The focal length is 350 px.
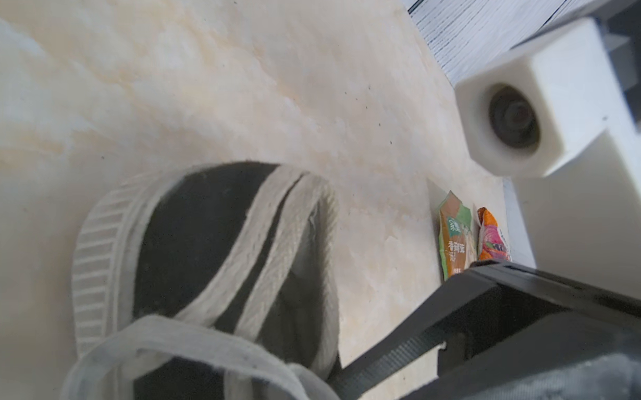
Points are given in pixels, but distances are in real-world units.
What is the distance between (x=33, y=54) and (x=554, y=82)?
15.9 centimetres

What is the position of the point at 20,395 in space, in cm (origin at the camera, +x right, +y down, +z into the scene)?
(-9.2, 5.5, 9.4)

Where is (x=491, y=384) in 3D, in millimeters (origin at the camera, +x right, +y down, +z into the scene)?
(41, 42, 83)

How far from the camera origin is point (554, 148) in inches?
3.58

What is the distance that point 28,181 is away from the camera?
0.11 meters

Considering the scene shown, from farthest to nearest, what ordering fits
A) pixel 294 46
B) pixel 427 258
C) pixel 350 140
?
pixel 427 258
pixel 350 140
pixel 294 46

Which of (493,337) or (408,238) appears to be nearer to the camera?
(493,337)

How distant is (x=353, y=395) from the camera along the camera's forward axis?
0.10m

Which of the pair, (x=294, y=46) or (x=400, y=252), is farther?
(x=400, y=252)

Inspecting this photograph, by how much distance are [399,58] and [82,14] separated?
13.48 inches

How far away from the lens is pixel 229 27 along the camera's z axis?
208 millimetres

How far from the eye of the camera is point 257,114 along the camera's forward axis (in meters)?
0.21

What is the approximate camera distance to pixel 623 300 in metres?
0.10

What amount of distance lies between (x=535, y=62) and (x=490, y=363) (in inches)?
2.70

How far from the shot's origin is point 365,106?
327mm

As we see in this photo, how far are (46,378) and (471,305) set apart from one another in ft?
0.46

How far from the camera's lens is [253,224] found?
0.301 ft

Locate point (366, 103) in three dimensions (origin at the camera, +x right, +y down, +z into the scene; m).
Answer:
(0.041, -0.078, 0.331)

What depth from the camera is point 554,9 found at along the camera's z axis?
0.52 metres

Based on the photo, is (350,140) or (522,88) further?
(350,140)

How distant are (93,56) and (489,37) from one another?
1.789 ft

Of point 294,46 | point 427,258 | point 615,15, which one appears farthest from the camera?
point 427,258
